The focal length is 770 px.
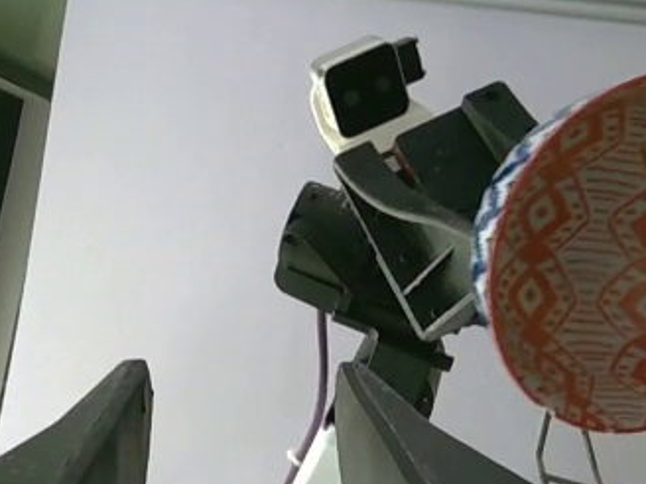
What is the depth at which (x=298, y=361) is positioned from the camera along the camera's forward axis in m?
0.975

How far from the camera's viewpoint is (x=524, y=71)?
36.91 inches

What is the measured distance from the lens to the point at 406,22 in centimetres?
96.3

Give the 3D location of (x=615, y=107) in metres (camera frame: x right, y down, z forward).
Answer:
(0.092, -0.042, 0.254)

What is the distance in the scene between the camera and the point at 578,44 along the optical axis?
36.51 inches

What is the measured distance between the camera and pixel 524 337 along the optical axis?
26.1 centimetres

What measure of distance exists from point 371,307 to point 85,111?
698 mm

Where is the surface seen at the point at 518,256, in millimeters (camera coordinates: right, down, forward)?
(65, 5, 267)

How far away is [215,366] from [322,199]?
573 mm

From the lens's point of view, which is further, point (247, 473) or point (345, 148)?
point (247, 473)

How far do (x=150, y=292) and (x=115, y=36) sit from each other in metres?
0.349

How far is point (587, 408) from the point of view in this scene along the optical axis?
25.8cm

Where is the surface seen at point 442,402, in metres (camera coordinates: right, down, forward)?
(0.142, 0.194, 0.941)

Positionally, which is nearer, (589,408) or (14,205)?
(589,408)

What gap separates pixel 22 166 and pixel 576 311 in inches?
101.31

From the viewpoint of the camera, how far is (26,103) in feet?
8.502

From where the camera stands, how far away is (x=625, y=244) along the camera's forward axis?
0.934 feet

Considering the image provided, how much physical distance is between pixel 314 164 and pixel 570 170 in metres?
0.715

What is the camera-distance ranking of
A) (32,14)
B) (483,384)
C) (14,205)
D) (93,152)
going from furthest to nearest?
(14,205)
(32,14)
(93,152)
(483,384)

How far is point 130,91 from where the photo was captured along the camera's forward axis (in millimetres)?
1025

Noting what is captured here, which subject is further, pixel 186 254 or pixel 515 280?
pixel 186 254

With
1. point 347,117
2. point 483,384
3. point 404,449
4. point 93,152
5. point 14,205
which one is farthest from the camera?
point 14,205

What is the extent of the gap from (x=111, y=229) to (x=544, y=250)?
2.747 ft
